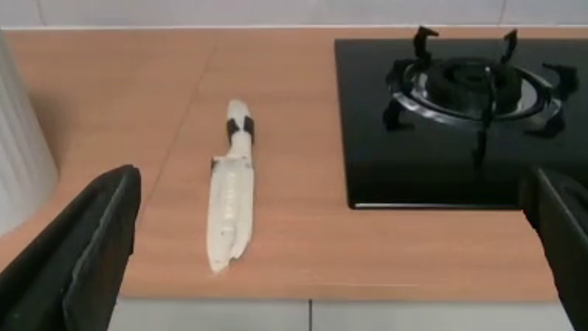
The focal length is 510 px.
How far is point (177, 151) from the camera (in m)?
0.55
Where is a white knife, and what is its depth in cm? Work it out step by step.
Pixel: (230, 199)
Edges: (211, 185), (253, 188)
Span in pixels = sqrt((253 - 211)^2 + (188 - 185)^2) = 42 px
Real span ≈ 3.9 cm
Distance = focal length * real span / span in pixels = 510 * 3.9 / 42 = 47.4 cm
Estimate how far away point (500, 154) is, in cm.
52.2
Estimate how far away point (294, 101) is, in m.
0.62
